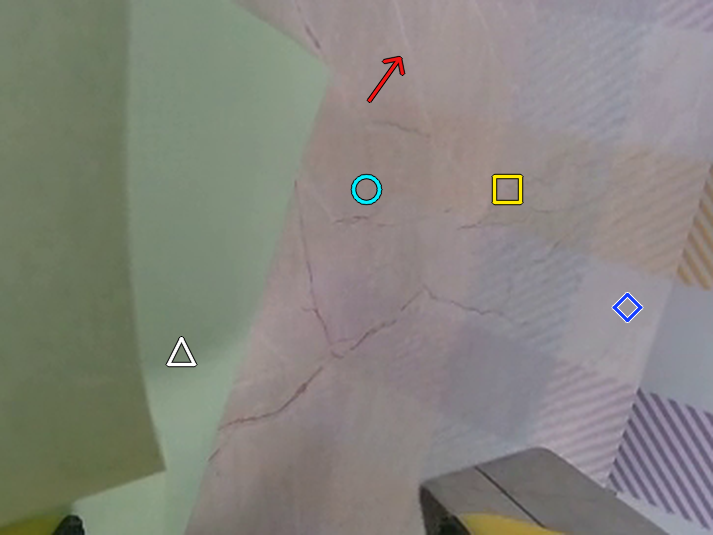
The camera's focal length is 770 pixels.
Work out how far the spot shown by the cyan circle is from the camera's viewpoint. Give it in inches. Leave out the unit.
5.4
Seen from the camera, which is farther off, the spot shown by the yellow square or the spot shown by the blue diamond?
spot shown by the blue diamond
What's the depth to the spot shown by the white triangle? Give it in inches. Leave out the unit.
4.1
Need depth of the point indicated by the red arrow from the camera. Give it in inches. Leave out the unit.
5.2
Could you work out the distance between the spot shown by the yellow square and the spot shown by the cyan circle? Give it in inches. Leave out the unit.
2.9
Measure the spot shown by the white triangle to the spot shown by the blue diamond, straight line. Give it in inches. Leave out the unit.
13.5
